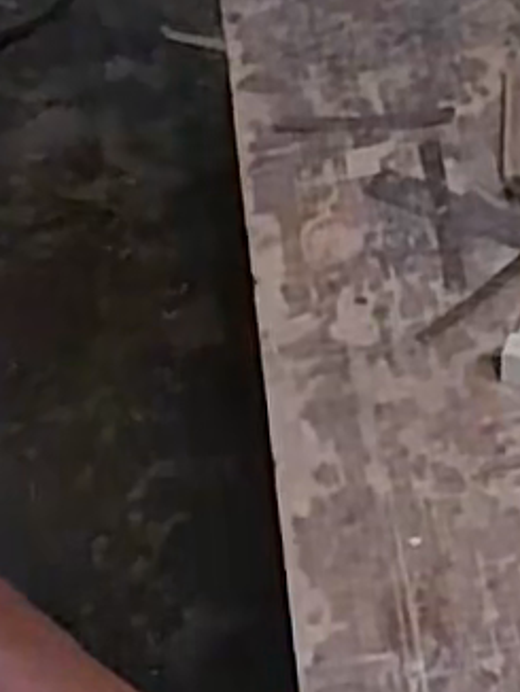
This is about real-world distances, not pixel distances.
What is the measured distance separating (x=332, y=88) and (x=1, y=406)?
0.955 meters

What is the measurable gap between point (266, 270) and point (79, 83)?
53.71 inches

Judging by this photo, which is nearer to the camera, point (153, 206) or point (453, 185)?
point (453, 185)

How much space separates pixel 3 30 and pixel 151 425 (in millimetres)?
790

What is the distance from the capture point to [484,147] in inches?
26.91

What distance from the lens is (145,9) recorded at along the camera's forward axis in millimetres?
1960

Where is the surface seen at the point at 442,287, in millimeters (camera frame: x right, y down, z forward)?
(94, -30, 625)

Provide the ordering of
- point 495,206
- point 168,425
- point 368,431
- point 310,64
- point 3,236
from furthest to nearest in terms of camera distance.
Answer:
point 3,236
point 168,425
point 310,64
point 495,206
point 368,431

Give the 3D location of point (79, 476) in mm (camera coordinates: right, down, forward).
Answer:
(-211, 153, 1490)

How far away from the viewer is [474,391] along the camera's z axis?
0.585 metres

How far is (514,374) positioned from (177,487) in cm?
92.1

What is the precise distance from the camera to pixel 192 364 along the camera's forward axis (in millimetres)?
1531

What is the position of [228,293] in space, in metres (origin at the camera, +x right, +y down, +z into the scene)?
(-0.040, -0.068, 1.599)

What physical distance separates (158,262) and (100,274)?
84 mm

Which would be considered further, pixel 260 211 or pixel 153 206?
pixel 153 206

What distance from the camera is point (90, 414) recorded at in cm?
153.7

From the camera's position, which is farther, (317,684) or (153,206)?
(153,206)

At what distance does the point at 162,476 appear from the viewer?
1.469m

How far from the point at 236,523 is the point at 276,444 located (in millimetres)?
857

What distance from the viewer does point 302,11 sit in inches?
30.26

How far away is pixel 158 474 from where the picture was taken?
4.821 ft

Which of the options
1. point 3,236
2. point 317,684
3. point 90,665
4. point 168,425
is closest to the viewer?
point 90,665

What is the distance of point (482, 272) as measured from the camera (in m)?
0.626
